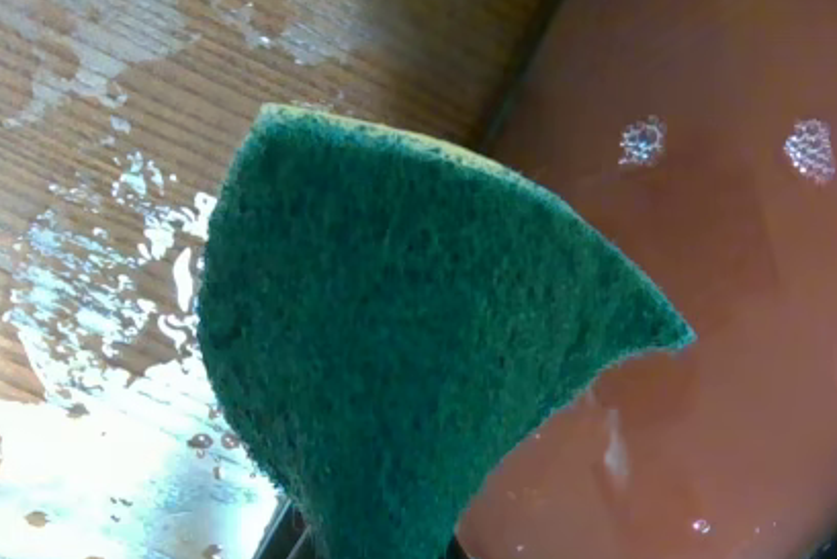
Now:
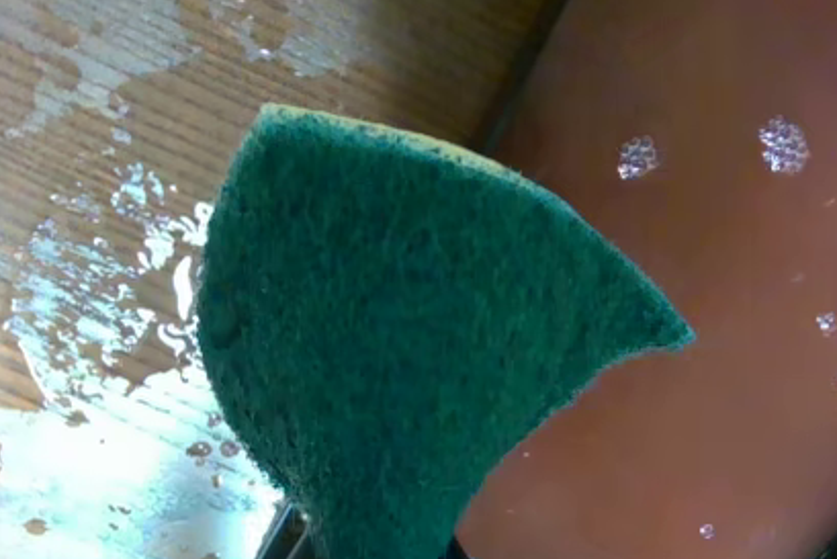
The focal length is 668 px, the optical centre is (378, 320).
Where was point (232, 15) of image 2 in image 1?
[231, 2]
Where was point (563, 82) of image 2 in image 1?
[566, 70]
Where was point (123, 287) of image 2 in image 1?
[123, 278]
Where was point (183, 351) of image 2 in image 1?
[183, 342]
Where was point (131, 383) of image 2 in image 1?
[132, 375]
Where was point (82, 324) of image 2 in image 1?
[83, 315]
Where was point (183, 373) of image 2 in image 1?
[183, 364]
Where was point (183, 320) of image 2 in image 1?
[183, 311]
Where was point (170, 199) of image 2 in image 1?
[170, 189]
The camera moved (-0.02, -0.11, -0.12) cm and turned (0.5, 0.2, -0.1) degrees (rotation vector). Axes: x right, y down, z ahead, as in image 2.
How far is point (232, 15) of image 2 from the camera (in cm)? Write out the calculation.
In image 1: (231, 2)
Lens distortion: small
Without the rotation = (231, 2) rotated by (-0.5, -0.2, 0.1) degrees = (230, 9)
Parallax in y = 9 - 15 = -6 px, too small to triangulate
Depth ~ 16.4 cm
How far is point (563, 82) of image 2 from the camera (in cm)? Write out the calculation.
In image 1: (566, 70)
Lens distortion: small
Without the rotation = (566, 70) rotated by (-0.5, -0.2, 0.1) degrees = (563, 77)
Parallax in y = 77 - 82 = -5 px, too small to triangulate
Depth ~ 16.8 cm
